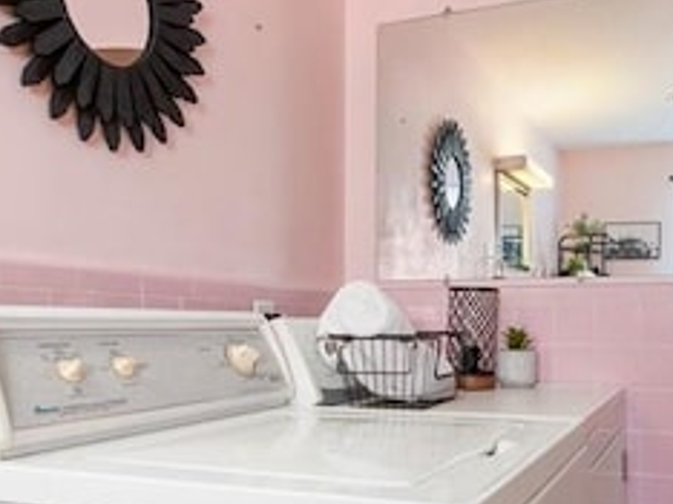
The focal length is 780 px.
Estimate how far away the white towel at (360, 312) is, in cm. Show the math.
Opposite edges: (317, 324), (412, 324)
Actual span ≈ 19.3 cm
Span in pixels = 412 - 317 = 95 px
Depth = focal length · actual span / span in pixels = 780 · 19.3 / 95 = 158.5 cm
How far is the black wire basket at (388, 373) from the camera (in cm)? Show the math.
Opposite edges: (324, 355), (454, 350)
Actual span ≈ 26.6 cm
Span in pixels = √((454 - 324)² + (355 - 350)²) = 130 px
Depth = focal length · actual span / span in pixels = 780 · 26.6 / 130 = 159.6 cm
